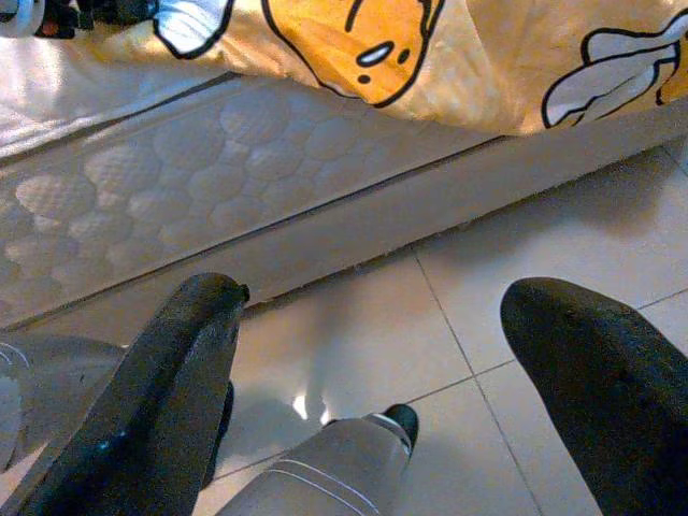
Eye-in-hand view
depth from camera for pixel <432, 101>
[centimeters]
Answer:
Estimated at 36.3 cm.
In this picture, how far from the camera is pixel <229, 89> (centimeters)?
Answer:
Roughly 38.3 cm.
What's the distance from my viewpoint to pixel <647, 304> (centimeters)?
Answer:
Somewhere near 71.9 cm.
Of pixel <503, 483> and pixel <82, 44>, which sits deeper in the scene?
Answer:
Pixel <503, 483> is further.
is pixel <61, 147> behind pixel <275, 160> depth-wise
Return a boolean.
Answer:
false
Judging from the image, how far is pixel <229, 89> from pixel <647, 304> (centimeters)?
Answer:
72.9 cm or so.
